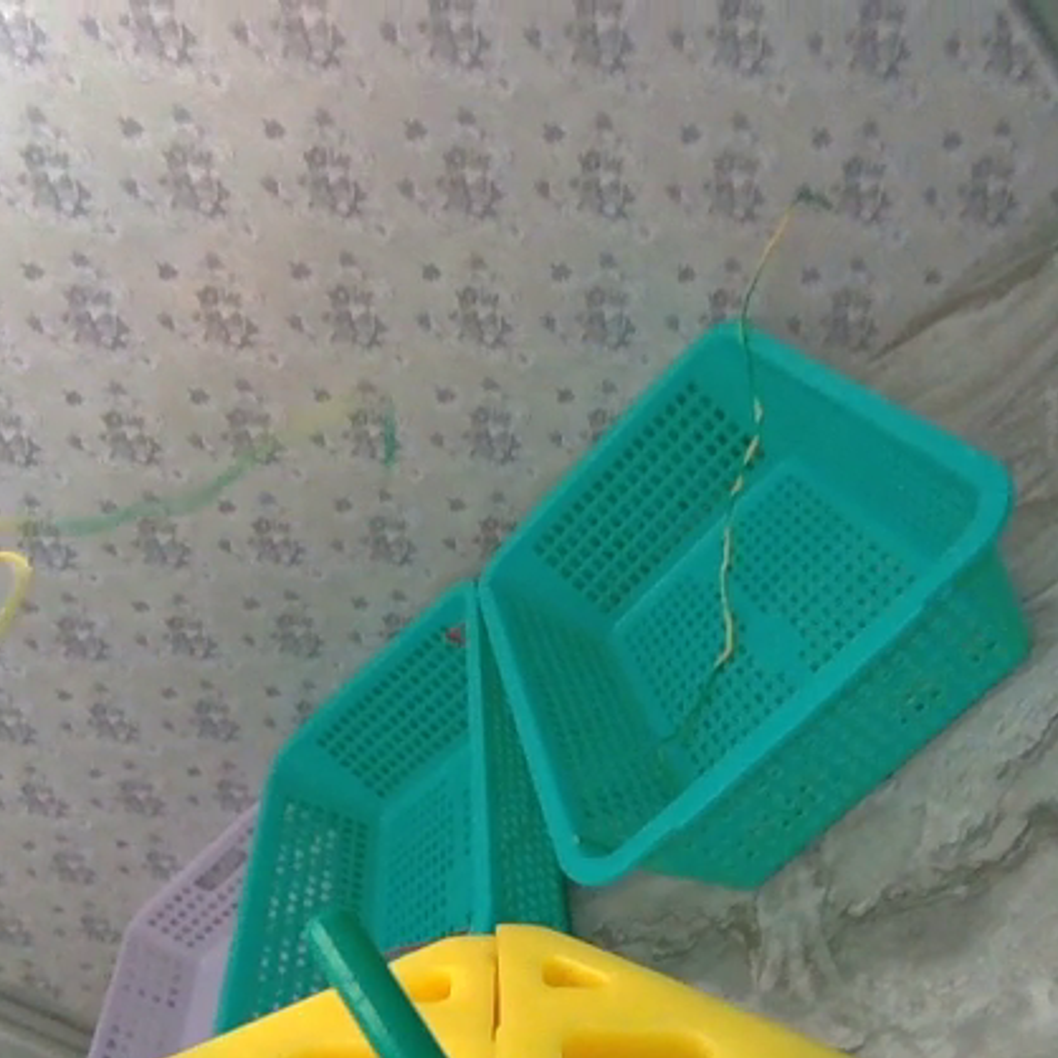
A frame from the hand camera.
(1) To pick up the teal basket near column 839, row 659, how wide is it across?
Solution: 259 mm
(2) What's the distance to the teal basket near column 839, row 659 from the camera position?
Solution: 411 mm
